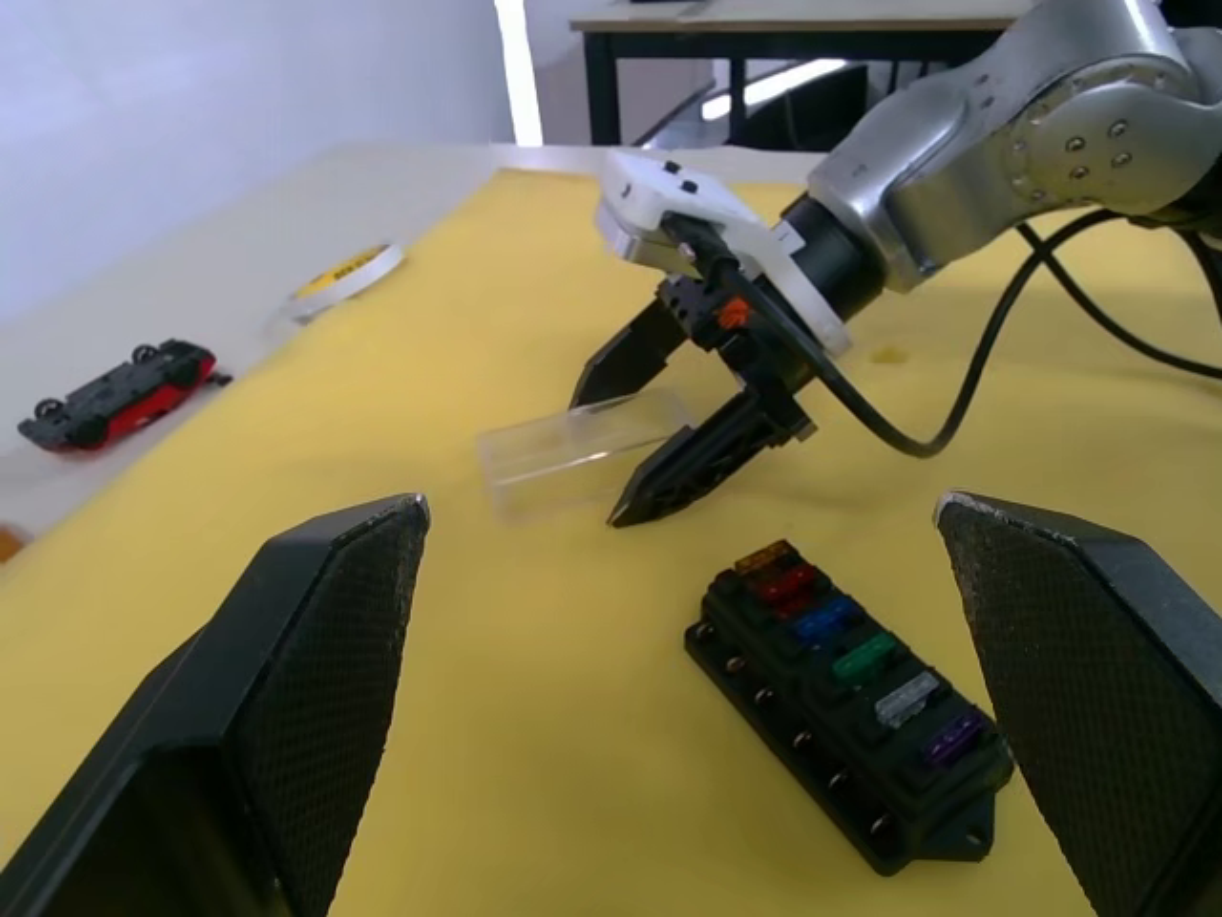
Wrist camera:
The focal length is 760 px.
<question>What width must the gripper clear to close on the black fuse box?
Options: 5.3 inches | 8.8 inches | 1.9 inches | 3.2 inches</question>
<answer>1.9 inches</answer>
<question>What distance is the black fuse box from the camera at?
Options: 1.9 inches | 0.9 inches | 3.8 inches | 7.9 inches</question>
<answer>7.9 inches</answer>
